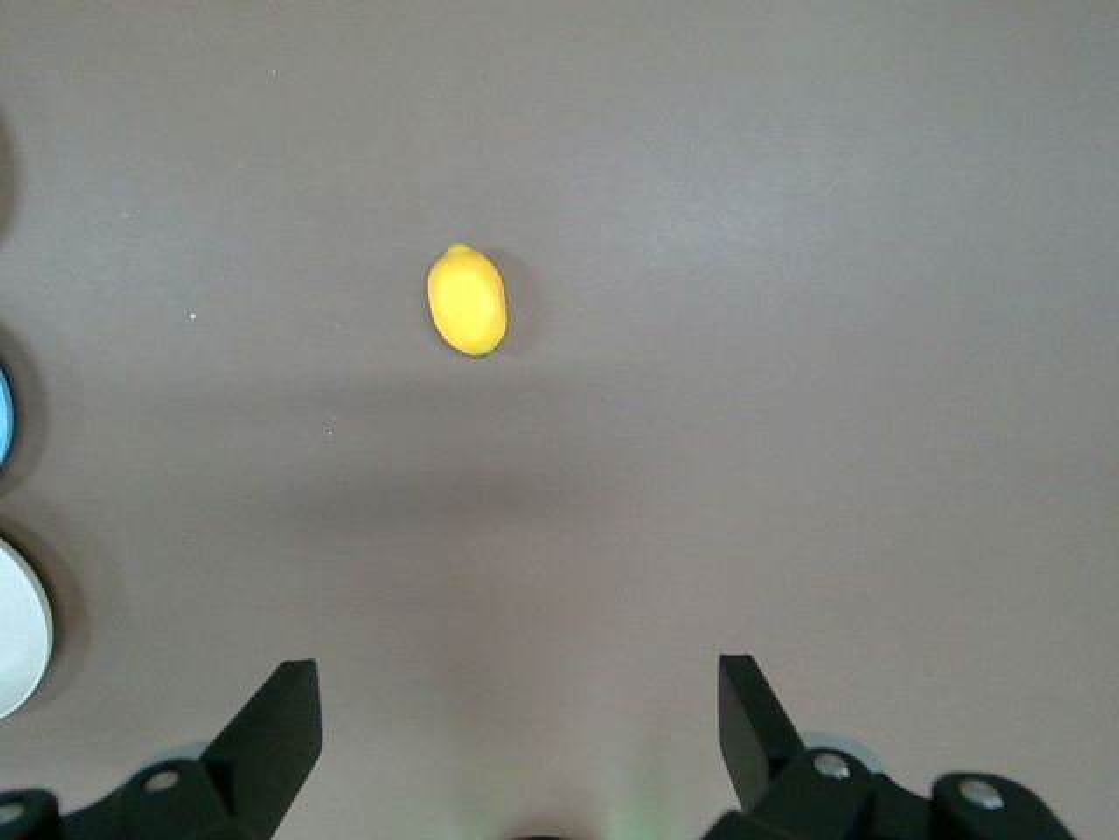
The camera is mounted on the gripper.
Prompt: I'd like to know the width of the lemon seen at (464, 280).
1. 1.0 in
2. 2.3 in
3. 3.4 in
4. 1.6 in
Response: 2.

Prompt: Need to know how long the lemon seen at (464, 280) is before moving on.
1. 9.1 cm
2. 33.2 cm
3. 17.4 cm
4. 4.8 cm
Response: 1.

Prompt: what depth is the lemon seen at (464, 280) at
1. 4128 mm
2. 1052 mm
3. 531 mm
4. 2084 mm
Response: 3.

